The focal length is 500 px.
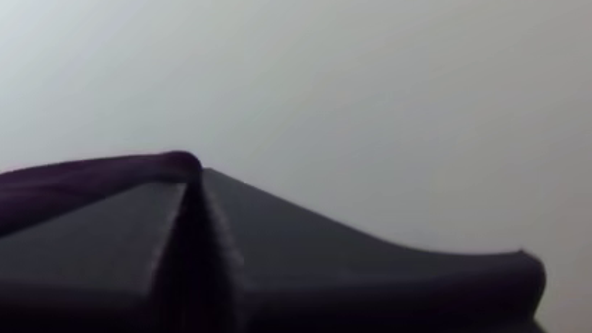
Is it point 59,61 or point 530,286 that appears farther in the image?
point 59,61

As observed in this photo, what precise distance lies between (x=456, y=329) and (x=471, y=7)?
2.309 ft

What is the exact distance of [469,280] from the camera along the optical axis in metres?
0.04

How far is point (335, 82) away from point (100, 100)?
36.0 centimetres

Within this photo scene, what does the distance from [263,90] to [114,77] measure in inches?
9.06

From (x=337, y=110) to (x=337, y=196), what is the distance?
0.426 ft

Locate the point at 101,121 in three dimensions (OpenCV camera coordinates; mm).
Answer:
(-301, -64, 732)

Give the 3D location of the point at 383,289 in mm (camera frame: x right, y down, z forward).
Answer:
(8, 11, 44)

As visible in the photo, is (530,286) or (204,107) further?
(204,107)

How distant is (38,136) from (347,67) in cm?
51.0

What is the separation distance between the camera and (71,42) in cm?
70.3

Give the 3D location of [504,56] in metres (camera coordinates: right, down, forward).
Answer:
(0.314, -0.144, 0.680)

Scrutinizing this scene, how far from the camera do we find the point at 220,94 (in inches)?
28.05

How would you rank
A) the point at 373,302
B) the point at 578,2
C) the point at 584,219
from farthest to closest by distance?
the point at 584,219 > the point at 578,2 > the point at 373,302

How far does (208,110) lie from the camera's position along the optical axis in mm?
719

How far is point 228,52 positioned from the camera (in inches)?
27.42

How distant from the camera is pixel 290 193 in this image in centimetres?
74.5

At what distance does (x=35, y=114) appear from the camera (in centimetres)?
73.6

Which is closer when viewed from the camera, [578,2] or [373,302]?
[373,302]

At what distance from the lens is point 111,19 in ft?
2.27

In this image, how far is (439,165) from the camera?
72.4cm

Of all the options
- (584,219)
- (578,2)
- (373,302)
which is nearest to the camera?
(373,302)

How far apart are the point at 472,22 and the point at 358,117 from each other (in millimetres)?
218
